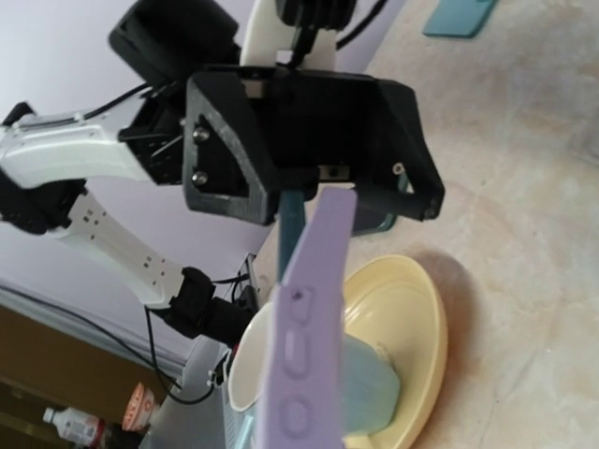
How far is the point at (x=188, y=204) from the point at (x=259, y=16)?
a) 96 mm
b) 44 mm
c) 454 mm
d) 209 mm
-> a
what is distance between the point at (x=182, y=397) and the point at (x=382, y=315)
a) 605 mm
b) 255 mm
c) 393 mm
d) 933 mm
-> a
Depth check: which is nearer the camera, the point at (x=382, y=315) or the point at (x=259, y=16)?
a) the point at (x=259, y=16)
b) the point at (x=382, y=315)
-> a
Tell me the distance from the viewpoint to the point at (x=289, y=127).
a) 234 mm
b) 130 mm
-> a
Determine whether the point at (x=52, y=41) is positioned farther from the camera than the point at (x=182, y=397).
a) Yes
b) No
-> b
